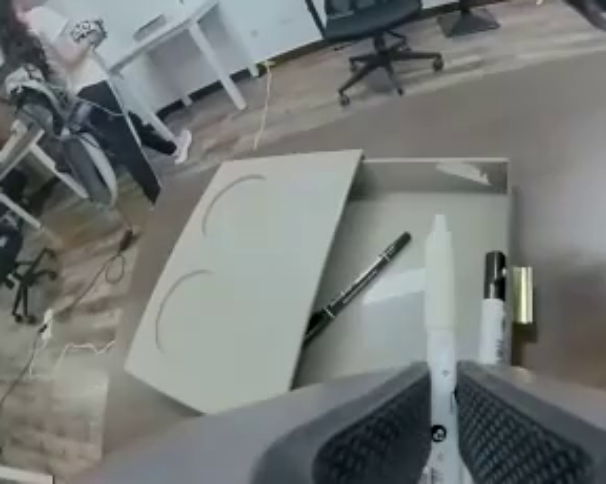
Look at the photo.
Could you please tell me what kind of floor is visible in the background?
The floor in the background looks like wood planks.

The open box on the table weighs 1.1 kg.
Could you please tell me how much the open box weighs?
The open box weighs 1.1 kg.

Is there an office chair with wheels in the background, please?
Yes, there is.

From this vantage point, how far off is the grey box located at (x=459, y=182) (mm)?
244 millimetres.

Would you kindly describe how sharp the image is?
The image is somewhat soft and blurry, with little fine detail.

